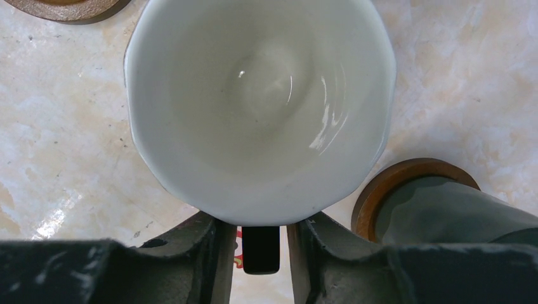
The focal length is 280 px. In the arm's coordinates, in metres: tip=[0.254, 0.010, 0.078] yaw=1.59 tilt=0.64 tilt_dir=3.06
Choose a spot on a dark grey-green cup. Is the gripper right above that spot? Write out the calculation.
Dark grey-green cup: at (444, 209)
Where the gripper would land: (262, 191)
Gap right in the picture ≈ 0.113 m
Gap up in the picture ≈ -0.017 m
Picture right, in the arm's axes = (cos(yaw), sin(yaw)) = (cos(1.59), sin(1.59)) = (-0.019, 1.000)
Picture up, in the arm's axes = (-sin(yaw), cos(yaw)) = (-1.000, -0.019)
Move = gap right * picture right + gap up * picture up = 0.113 * (-0.019, 1.000) + (-0.017) * (-1.000, -0.019) = (0.015, 0.113) m
New position = tip + move = (0.254, 0.010) + (0.015, 0.113) = (0.269, 0.123) m
Length of the move = sqrt(0.015^2 + 0.113^2) = 0.114 m
Lined up (within 0.02 m)? 0.114 >= 0.02, so no
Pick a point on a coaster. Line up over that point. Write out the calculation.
Coaster: at (386, 184)
Where the gripper would land: (262, 191)
Gap right in the picture ≈ 0.101 m
Gap up in the picture ≈ -0.018 m (measured in the arm's xy plane; from this camera angle, the point appears above the landing spot)
Picture right, in the arm's axes = (cos(yaw), sin(yaw)) = (cos(1.59), sin(1.59)) = (-0.019, 1.000)
Picture up, in the arm's axes = (-sin(yaw), cos(yaw)) = (-1.000, -0.019)
Move = gap right * picture right + gap up * picture up = 0.101 * (-0.019, 1.000) + (-0.018) * (-1.000, -0.019) = (0.016, 0.101) m
New position = tip + move = (0.254, 0.010) + (0.016, 0.101) = (0.270, 0.111) m
Length of the move = sqrt(0.016^2 + 0.101^2) = 0.102 m
Lined up before moving (within 0.02 m)? 0.102 >= 0.02, so no
